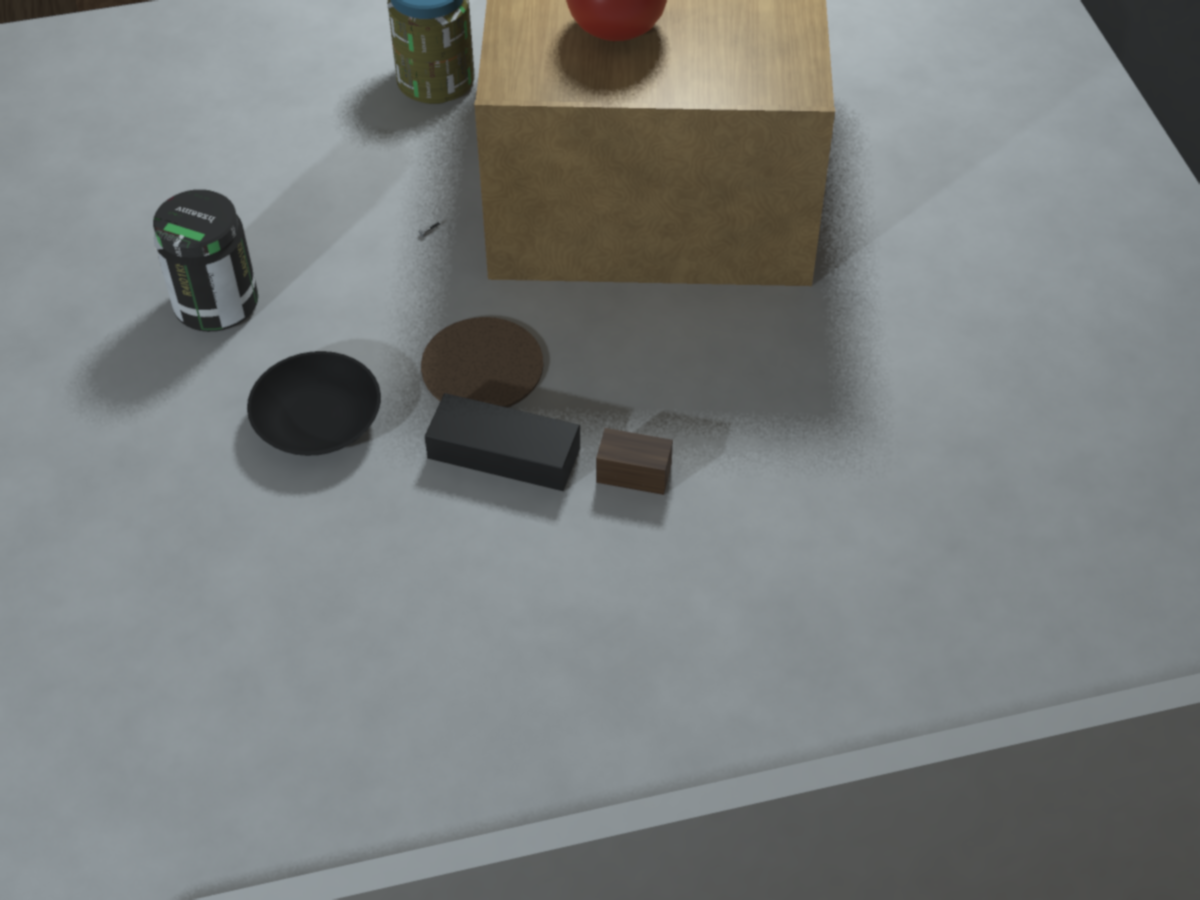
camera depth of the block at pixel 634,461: 1.4m
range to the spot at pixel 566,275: 1.5m
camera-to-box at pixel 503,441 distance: 1.4m
